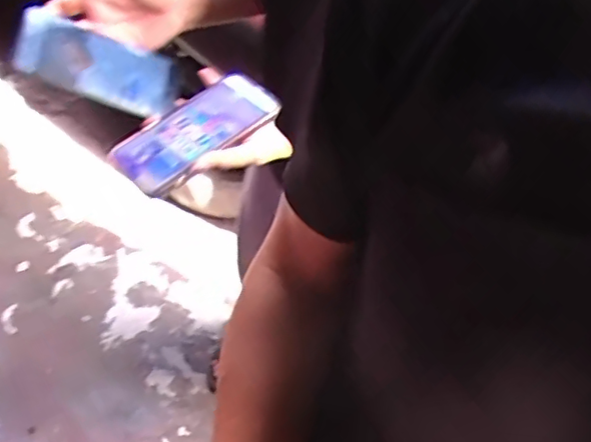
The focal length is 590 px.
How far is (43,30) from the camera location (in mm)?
574

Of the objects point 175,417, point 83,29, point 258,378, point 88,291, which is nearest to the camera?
point 258,378

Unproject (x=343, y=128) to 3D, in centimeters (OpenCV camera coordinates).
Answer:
(2.3, -4.5, 28.2)

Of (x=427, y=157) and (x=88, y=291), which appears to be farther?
(x=88, y=291)

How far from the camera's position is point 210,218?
166.0cm

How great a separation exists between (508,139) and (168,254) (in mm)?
1519

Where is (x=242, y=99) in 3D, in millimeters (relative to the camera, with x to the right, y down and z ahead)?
(-53, -123, 593)

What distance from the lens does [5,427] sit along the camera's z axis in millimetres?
1353

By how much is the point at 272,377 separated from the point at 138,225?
1.38 m

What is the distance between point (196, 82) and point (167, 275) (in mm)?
1054

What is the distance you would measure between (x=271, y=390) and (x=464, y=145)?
229 mm

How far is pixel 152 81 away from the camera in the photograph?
2.069ft

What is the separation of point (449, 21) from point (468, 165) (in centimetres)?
5.5

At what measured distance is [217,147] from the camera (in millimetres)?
555

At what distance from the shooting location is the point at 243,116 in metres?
0.58

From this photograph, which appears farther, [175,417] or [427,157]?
[175,417]

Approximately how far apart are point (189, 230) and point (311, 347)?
4.326 feet

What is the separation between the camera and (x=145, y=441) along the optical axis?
1364 mm

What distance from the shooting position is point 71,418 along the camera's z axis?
1.38 meters

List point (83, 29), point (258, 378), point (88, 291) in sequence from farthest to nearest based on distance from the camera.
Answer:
1. point (88, 291)
2. point (83, 29)
3. point (258, 378)

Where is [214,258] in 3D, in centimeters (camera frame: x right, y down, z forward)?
(-22.6, 10.5, 164.1)

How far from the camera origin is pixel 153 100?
2.047 ft

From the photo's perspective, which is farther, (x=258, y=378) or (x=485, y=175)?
(x=258, y=378)
